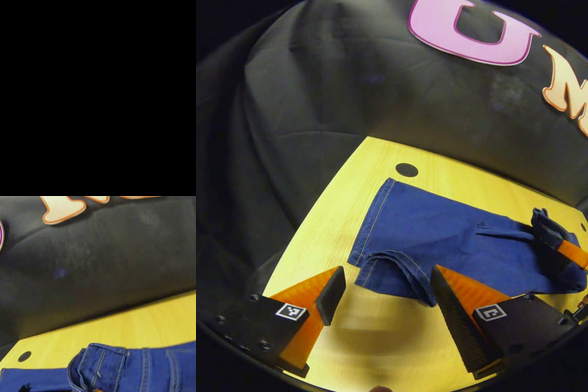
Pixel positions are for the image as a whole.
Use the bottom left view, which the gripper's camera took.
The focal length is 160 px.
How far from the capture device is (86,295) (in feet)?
1.444

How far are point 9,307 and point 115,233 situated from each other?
424 millimetres

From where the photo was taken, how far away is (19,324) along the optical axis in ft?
1.593

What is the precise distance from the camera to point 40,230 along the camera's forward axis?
1.207 feet

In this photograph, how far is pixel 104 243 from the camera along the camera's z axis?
381 mm

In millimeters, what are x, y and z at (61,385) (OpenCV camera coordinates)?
(-56, 160, 192)

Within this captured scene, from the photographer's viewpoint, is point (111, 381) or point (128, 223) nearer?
point (111, 381)

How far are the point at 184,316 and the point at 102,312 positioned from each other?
240 millimetres

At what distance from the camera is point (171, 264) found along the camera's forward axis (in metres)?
0.388

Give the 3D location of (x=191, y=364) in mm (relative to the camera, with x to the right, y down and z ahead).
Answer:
(129, 96, 155)

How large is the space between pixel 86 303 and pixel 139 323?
170mm

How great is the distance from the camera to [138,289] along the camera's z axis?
1.398 feet

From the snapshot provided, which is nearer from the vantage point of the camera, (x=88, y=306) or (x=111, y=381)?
(x=111, y=381)

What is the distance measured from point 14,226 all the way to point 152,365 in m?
0.502

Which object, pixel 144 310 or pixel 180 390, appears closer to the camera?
pixel 180 390

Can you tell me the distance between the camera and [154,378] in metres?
0.156

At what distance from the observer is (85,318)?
474 millimetres
